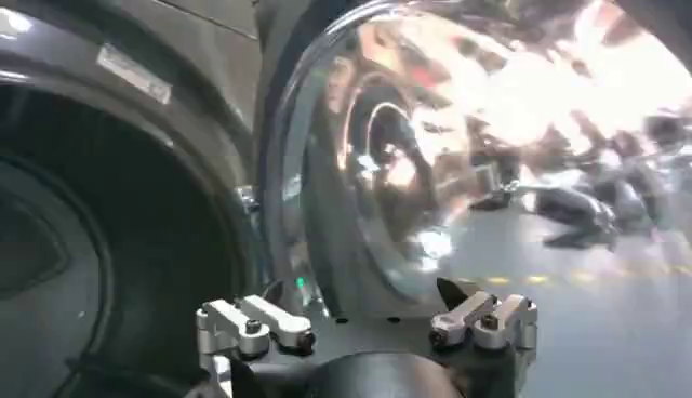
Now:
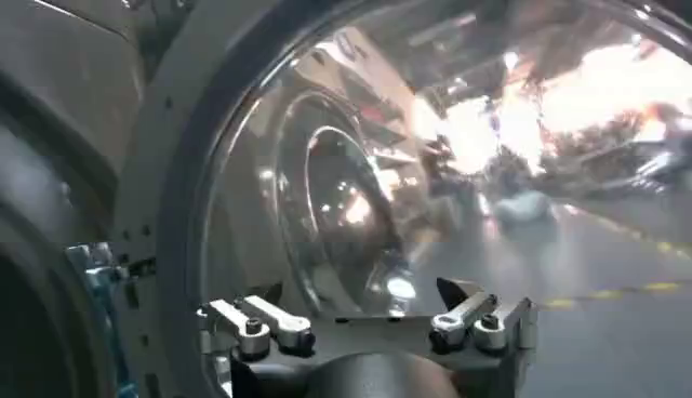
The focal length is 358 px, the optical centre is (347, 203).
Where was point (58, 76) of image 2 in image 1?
[219, 77]
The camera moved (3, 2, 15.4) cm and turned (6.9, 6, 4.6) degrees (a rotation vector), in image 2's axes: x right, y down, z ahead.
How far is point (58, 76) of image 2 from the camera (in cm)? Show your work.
Match in image 1: (219, 77)
Lens distortion: small
With the camera's turn undone = (219, 77) rotated by (-6.9, -6, -4.6) degrees = (172, 131)
Disparity in x = 172 − 58 = 114 px
Pixels from centre = 172 − 347 = -175 px
Depth = (focal length × move right − pixels from centre × move ahead) / disparity = (358 × 3 − (-175) × 15.4) / 114 = (1074 − (-2695)) / 114 = 3769 / 114 = 33.1 cm
